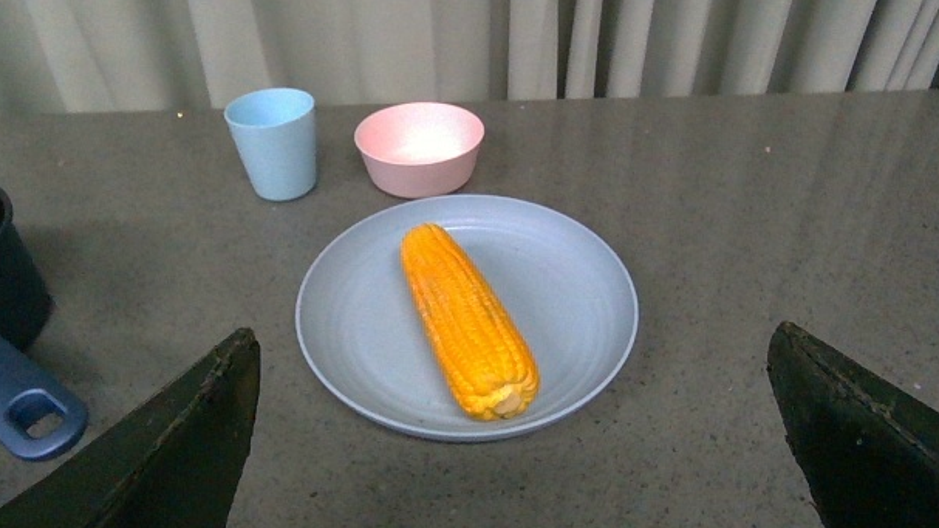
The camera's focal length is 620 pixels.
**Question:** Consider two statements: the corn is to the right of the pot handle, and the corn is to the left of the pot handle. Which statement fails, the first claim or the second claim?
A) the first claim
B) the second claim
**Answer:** B

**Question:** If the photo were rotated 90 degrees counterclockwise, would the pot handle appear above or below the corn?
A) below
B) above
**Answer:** A

